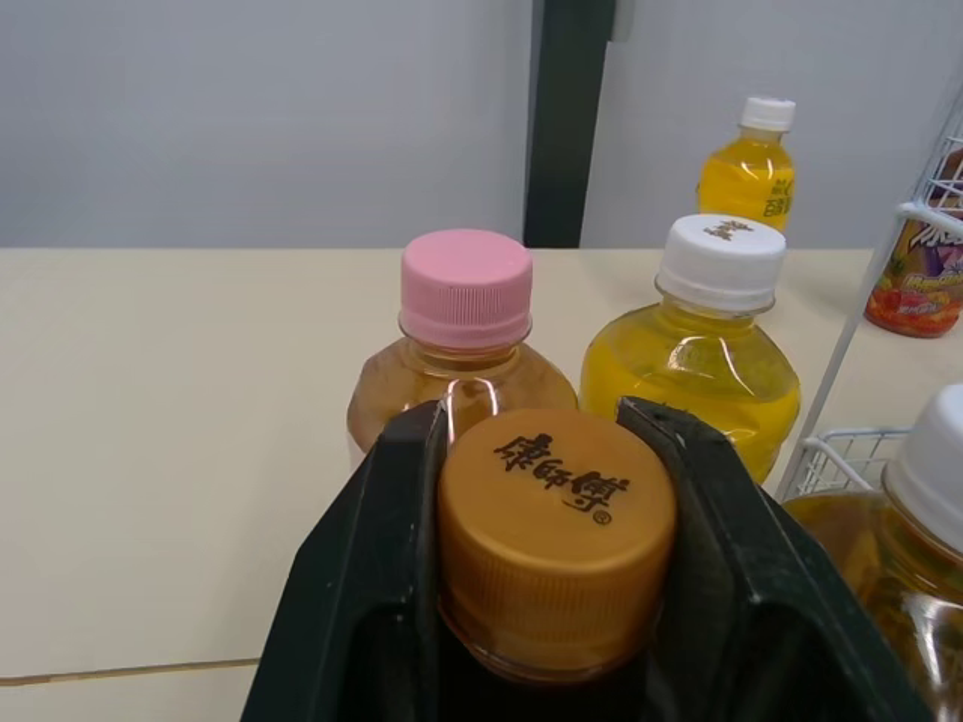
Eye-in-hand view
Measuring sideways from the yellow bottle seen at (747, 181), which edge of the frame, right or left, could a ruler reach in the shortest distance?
right

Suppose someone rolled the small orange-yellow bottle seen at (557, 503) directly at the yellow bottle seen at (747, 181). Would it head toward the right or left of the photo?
right

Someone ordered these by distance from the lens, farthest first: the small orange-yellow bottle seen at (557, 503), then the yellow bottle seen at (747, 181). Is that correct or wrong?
wrong

